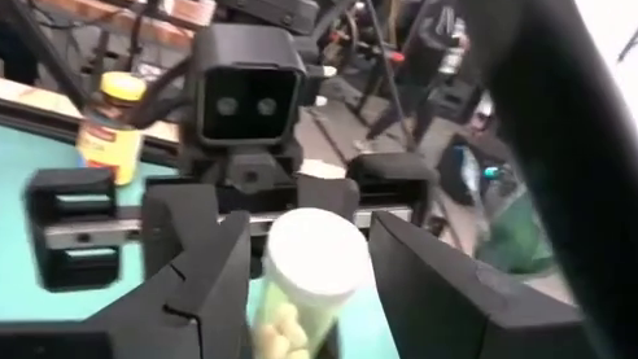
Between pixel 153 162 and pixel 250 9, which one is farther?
pixel 153 162

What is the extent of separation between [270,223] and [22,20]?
483 millimetres

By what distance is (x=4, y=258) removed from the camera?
36.4 cm

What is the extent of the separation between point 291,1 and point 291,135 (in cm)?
7.7

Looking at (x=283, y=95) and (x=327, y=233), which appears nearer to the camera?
(x=327, y=233)

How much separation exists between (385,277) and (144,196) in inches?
3.99

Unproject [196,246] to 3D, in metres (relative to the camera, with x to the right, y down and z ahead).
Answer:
(-0.024, 0.013, 0.081)

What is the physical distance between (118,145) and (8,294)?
21.3 centimetres

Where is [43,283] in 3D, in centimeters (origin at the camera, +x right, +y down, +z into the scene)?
(-11.7, 4.4, 17.1)

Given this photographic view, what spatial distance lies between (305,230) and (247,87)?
9.3 centimetres

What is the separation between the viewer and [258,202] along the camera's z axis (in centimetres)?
19.0

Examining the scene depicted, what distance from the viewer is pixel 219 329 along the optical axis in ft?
0.23

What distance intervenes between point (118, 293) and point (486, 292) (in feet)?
1.30

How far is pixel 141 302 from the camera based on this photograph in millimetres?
61

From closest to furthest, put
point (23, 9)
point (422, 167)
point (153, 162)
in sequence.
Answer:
1. point (422, 167)
2. point (23, 9)
3. point (153, 162)

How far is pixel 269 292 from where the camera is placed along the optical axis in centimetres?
10.5

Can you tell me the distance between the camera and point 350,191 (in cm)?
18.3

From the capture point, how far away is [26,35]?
478mm

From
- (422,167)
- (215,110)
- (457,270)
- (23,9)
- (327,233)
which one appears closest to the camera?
(457,270)

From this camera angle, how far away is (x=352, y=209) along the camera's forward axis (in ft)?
0.61

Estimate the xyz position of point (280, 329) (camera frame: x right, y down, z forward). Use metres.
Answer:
(-0.010, 0.039, 0.111)

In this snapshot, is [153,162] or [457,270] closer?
[457,270]

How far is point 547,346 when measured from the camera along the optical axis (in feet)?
0.17
